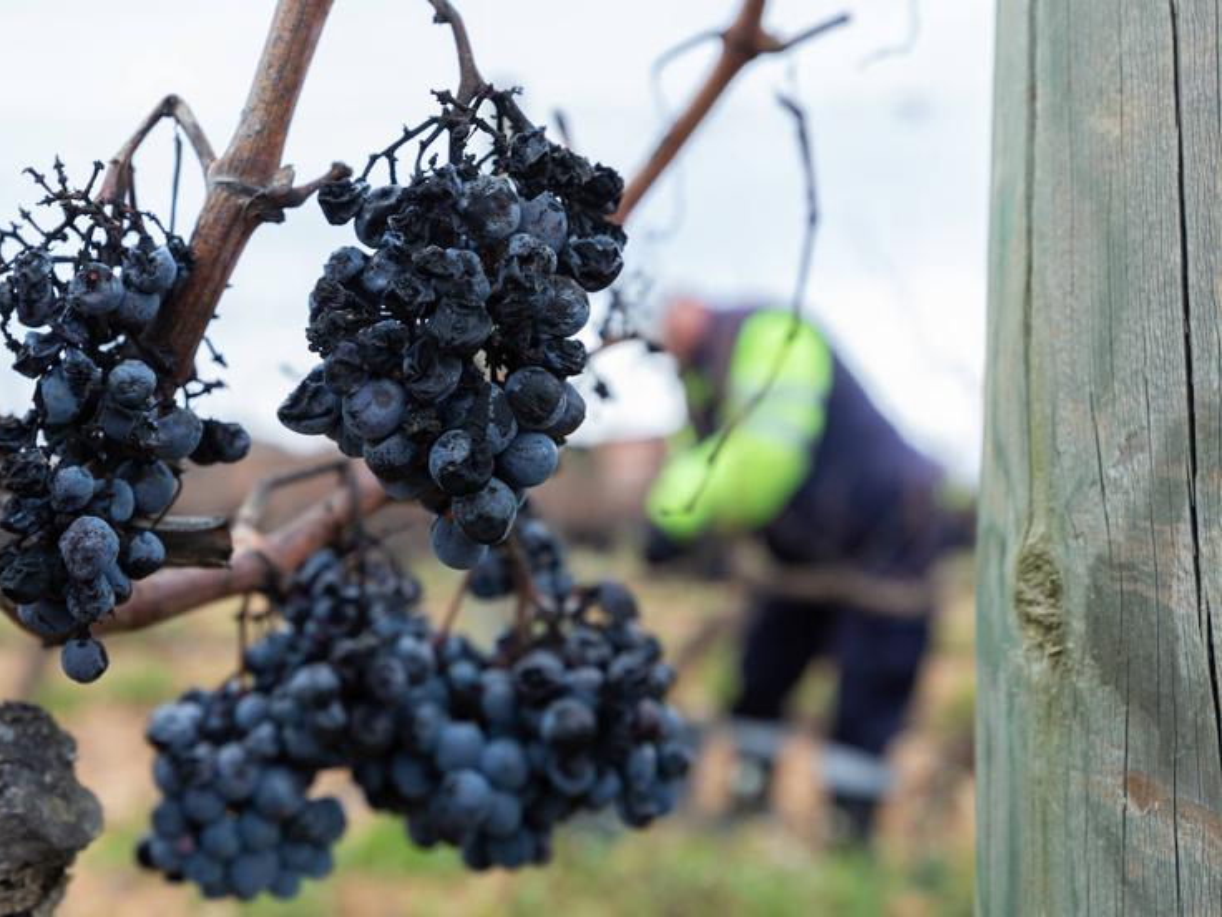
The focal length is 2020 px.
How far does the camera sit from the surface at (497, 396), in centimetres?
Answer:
about 114.4 cm
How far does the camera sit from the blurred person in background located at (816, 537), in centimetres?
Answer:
about 474.2 cm
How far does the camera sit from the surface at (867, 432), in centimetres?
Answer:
about 471.2 cm
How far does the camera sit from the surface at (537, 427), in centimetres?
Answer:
about 114.9 cm
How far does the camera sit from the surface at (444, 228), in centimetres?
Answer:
about 114.3 cm
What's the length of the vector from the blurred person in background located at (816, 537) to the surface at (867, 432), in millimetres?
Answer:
about 272 mm
